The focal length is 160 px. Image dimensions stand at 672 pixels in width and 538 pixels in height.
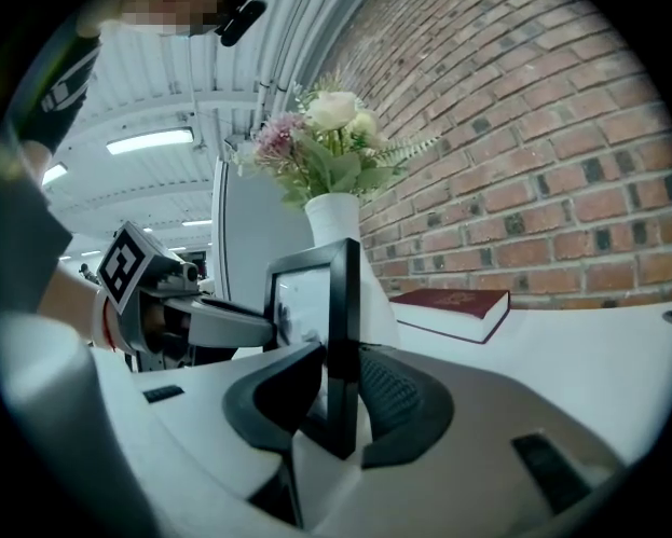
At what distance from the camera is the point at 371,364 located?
0.086 meters

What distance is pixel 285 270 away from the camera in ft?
0.466

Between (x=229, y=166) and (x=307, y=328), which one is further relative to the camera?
(x=229, y=166)

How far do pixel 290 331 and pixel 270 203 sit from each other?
0.805 m

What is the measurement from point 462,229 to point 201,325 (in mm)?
482

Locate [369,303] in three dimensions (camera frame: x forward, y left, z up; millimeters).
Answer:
(136, -29, -30)

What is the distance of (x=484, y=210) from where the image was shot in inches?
10.37

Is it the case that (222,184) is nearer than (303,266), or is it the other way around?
(303,266)

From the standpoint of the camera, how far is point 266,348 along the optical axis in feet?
0.467

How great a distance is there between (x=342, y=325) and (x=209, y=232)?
5.480 metres

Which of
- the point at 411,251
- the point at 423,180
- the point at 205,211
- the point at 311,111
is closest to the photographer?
the point at 311,111

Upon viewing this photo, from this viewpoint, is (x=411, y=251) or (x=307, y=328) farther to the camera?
(x=411, y=251)

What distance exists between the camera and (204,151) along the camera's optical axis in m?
1.783

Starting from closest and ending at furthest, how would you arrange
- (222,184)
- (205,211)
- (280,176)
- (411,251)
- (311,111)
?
(311,111)
(280,176)
(411,251)
(222,184)
(205,211)

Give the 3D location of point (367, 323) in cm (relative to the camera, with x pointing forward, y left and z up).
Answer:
(13.6, -2.7, -4.8)

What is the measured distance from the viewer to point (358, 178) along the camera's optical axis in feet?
0.410

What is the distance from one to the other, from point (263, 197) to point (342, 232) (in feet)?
2.576

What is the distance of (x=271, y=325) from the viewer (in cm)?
14.1

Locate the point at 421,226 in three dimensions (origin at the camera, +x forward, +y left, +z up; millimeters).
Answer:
(422, -244, 119)

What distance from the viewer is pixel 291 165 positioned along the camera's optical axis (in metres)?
0.126

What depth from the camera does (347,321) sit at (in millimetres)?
104

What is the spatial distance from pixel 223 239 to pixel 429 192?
2.723ft

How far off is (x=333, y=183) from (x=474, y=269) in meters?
0.371
